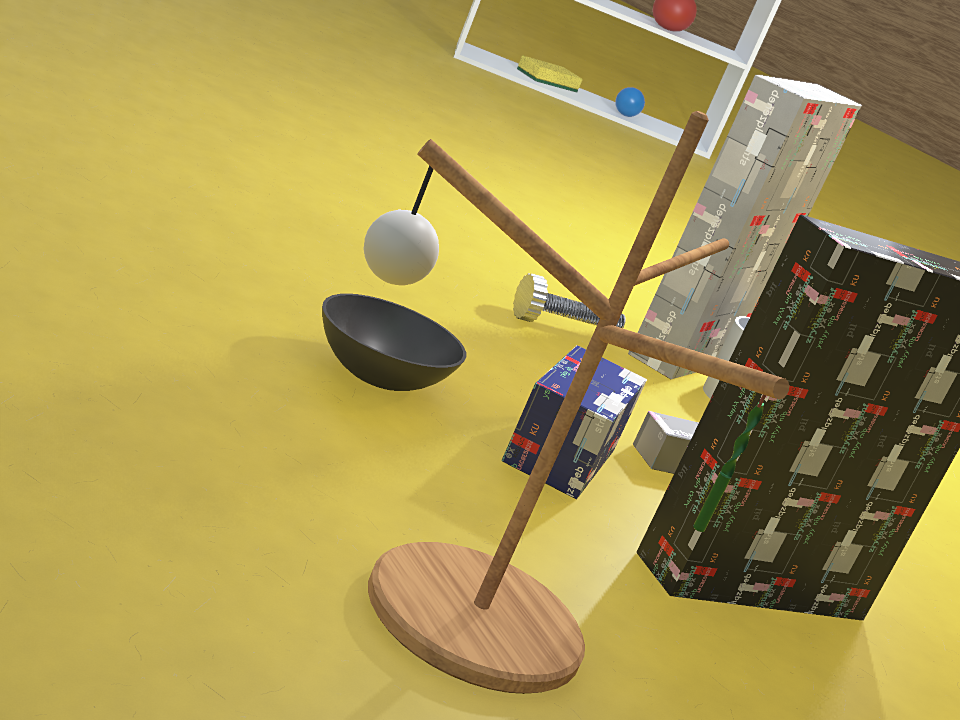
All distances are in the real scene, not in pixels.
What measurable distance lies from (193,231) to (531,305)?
0.341m

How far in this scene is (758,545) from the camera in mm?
1057

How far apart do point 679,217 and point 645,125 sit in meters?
0.651

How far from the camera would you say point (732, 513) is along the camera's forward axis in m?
1.032

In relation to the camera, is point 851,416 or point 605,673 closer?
point 605,673

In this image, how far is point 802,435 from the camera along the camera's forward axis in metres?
1.021

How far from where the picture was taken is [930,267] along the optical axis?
100.2 cm

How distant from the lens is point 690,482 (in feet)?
3.448

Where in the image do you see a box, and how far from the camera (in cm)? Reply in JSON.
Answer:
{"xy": [748, 212], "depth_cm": 143.7}

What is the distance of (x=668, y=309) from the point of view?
1.493 m

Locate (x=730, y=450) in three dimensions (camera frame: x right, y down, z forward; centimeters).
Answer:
(17.5, 6.3, 101.8)

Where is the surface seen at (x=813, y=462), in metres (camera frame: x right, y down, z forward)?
(0.237, 0.073, 1.037)

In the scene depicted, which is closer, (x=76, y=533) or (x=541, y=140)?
(x=76, y=533)

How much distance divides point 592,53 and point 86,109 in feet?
7.132

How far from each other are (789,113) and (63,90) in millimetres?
787

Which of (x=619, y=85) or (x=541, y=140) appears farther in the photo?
(x=619, y=85)

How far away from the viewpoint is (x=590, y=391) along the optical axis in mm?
1156

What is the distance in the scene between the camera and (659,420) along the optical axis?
1.268m
